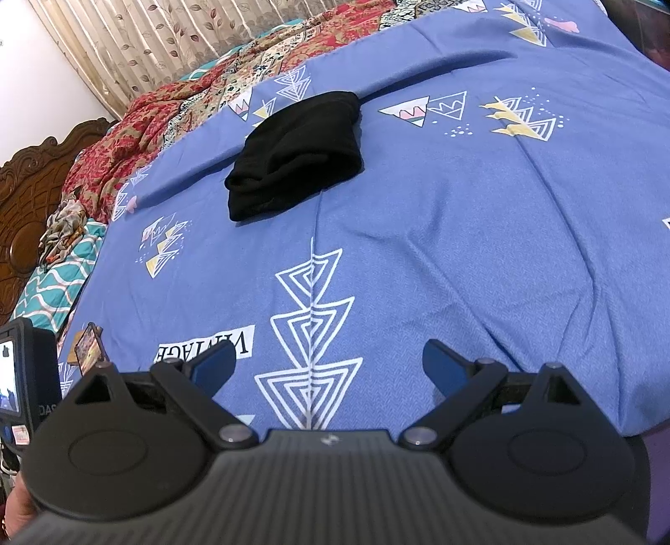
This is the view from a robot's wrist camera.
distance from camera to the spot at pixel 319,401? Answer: 22.0 centimetres
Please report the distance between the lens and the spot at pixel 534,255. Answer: 20.3 centimetres
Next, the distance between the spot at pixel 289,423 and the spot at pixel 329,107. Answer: 36.2 centimetres
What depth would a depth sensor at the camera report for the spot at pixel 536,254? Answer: 20.3 centimetres
